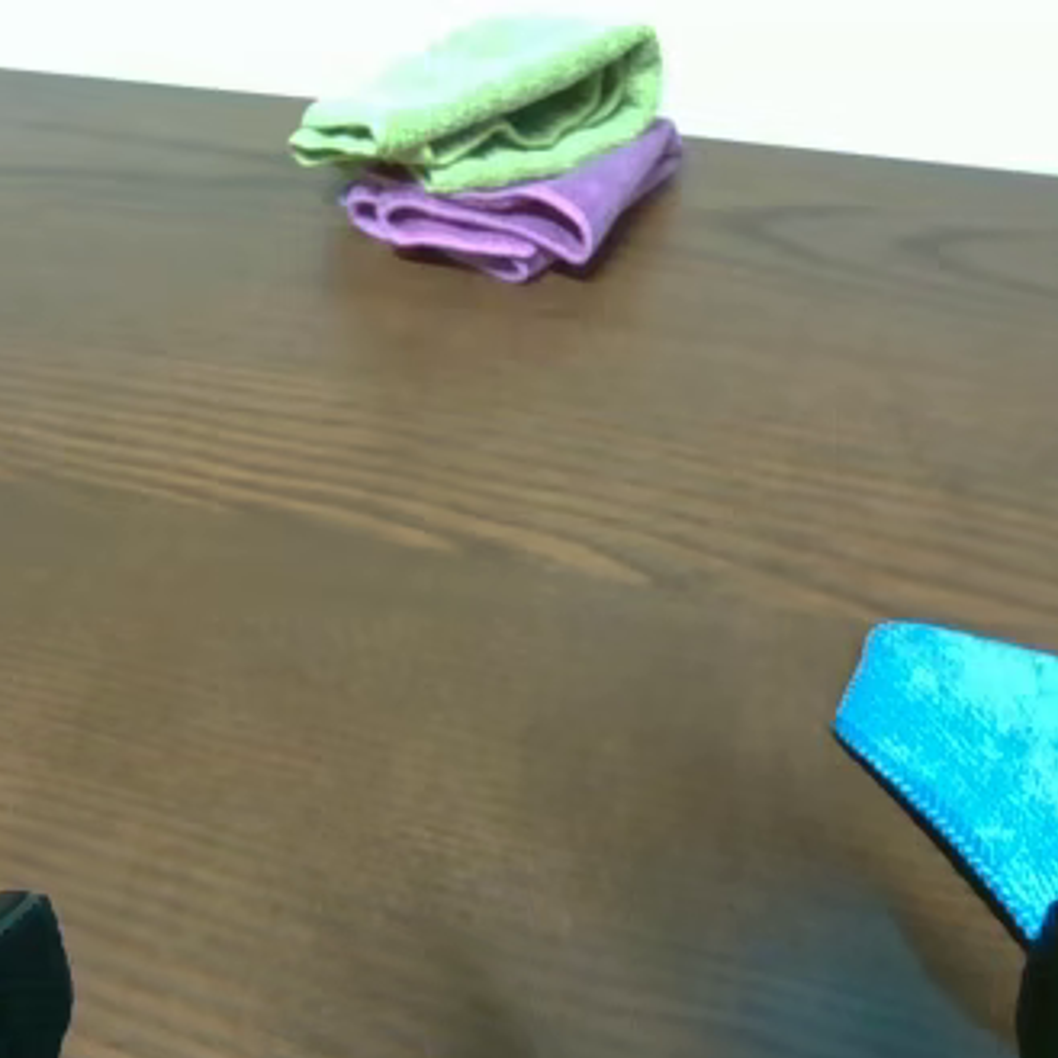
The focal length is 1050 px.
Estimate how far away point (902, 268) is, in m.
0.471
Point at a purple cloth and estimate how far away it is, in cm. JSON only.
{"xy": [509, 229], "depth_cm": 43.9}
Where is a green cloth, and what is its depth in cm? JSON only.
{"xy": [532, 94], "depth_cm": 43.9}
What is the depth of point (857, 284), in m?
0.458
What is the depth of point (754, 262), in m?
0.472
